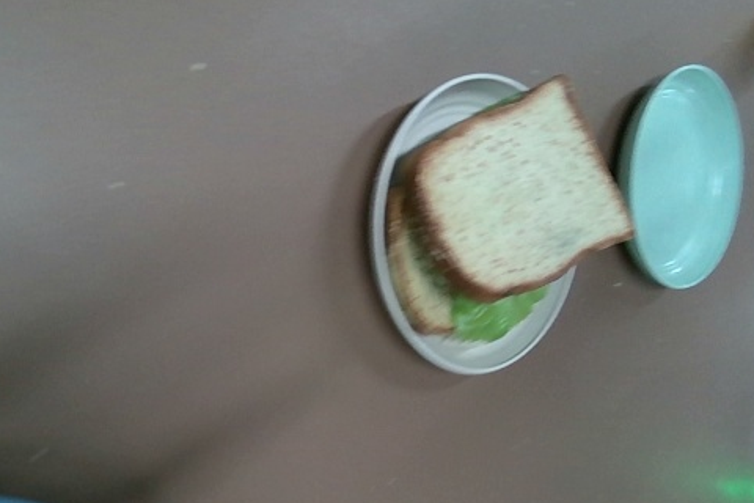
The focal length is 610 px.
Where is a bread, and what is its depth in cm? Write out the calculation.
Pixel: (517, 197)
Opposite edges: (474, 115), (552, 280)
Span in the image = √((552 - 474)² + (280 - 115)²) = 183 px
Real span ≈ 11.1 cm
Depth = focal length × real span / span in the image = 610 × 11.1 / 183 = 37.0 cm
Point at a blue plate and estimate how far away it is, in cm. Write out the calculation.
Pixel: (680, 154)
Opposite edges: (680, 68), (680, 288)
Span in the image = 288 - 68 = 220 px
Real span ≈ 19.8 cm
Depth = focal length × real span / span in the image = 610 × 19.8 / 220 = 54.9 cm
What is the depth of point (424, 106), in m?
0.376
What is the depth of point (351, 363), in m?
0.394
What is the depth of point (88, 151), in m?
0.290
